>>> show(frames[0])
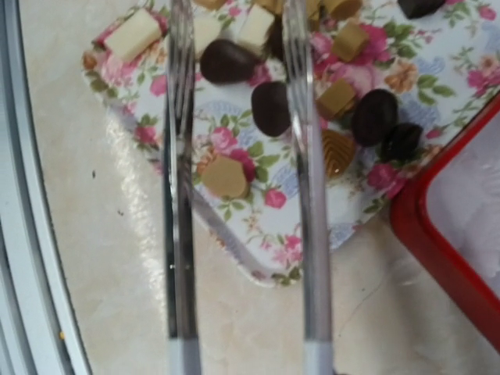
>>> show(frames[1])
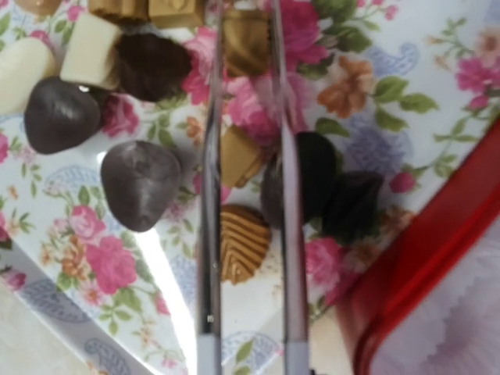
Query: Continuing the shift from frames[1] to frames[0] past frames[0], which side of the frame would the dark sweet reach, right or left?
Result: right
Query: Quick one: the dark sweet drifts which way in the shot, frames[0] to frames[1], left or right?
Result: left
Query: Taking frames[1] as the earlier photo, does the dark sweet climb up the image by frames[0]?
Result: yes
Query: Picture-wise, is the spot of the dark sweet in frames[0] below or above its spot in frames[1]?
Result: above
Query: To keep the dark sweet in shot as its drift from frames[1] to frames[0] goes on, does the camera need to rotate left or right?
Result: right
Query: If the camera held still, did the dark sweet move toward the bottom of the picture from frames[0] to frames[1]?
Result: yes
